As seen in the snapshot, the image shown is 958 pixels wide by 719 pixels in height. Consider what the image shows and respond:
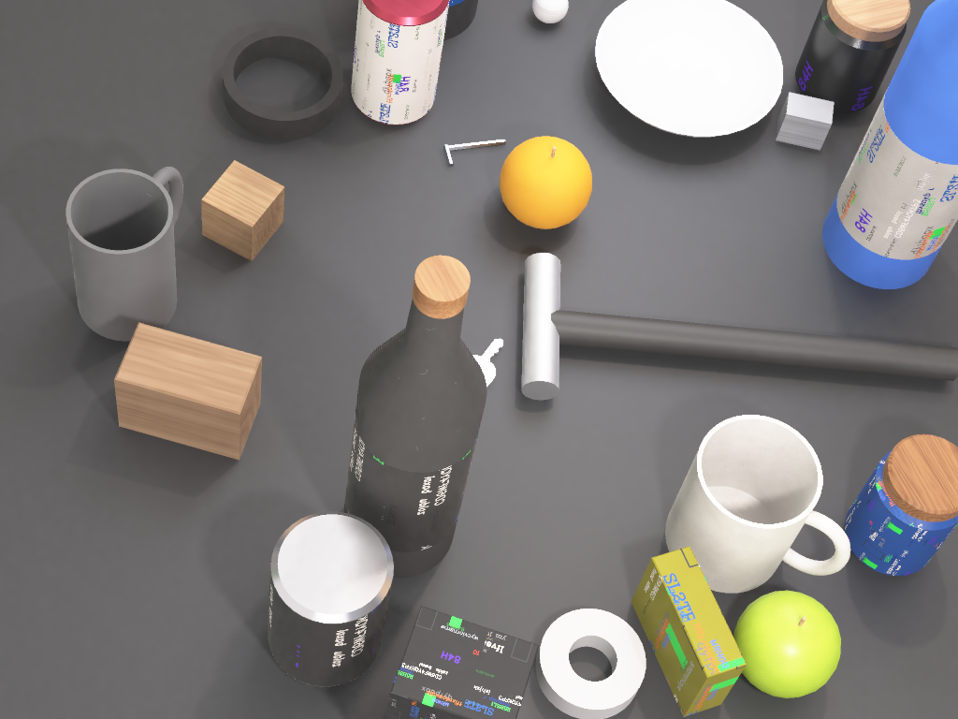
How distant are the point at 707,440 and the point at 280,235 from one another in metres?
0.369

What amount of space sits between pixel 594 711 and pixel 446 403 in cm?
25.0

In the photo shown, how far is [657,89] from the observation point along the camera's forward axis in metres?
1.446

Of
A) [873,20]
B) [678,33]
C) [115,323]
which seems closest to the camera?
[115,323]

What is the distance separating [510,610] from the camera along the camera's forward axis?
119.7 cm

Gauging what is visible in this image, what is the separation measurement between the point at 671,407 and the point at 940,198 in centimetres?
24.2

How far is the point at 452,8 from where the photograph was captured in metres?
1.422

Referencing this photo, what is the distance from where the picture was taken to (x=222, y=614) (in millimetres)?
1171

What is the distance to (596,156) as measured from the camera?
4.618 feet

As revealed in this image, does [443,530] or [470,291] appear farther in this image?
[470,291]

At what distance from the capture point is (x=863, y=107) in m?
1.455

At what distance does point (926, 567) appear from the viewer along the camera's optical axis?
1.251 meters

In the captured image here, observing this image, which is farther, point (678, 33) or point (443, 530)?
point (678, 33)

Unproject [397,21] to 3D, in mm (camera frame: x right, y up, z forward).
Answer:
(-59, 244, 1298)

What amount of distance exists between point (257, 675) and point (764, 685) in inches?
12.82

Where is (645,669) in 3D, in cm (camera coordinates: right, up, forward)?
(11.0, -20.5, 118.6)

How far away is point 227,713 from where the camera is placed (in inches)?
44.75
